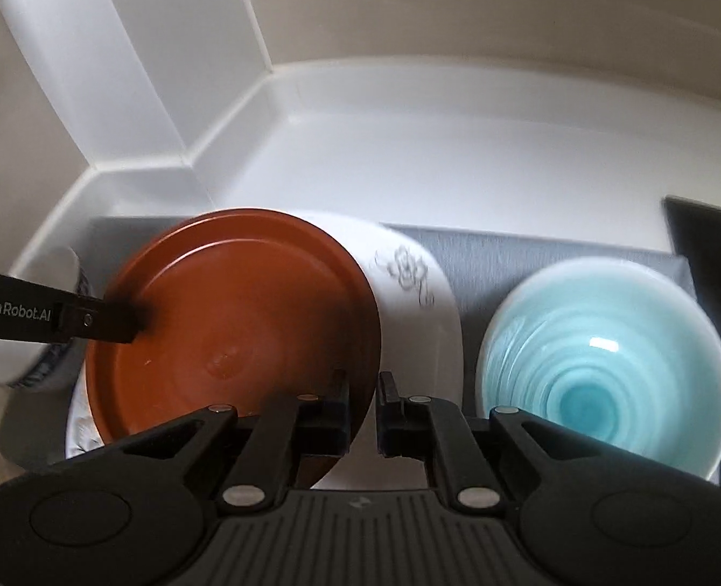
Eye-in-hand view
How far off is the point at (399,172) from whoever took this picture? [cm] 29.4 cm
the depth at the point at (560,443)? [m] 0.073 m
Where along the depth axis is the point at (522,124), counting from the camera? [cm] 30.4 cm
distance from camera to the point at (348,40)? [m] 0.306 m
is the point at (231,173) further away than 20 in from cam no
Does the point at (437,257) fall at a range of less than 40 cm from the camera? yes
